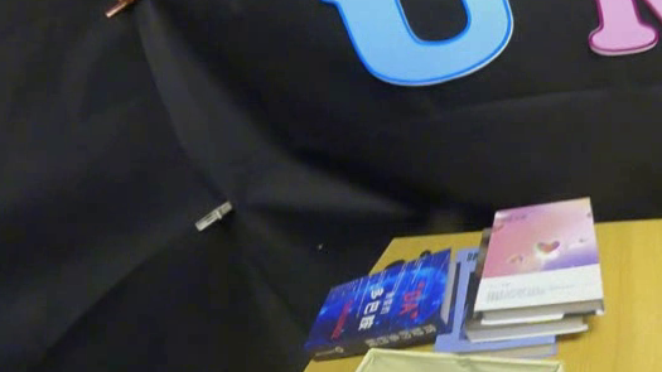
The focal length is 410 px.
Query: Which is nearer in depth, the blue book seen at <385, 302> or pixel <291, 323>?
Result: the blue book seen at <385, 302>
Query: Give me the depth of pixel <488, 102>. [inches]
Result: 26.9 in
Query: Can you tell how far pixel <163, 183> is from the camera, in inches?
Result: 37.8 in
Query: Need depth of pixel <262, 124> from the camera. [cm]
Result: 96.5 cm
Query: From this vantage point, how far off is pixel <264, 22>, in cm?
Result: 81.3 cm
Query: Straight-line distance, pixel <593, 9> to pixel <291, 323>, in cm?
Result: 107.2 cm
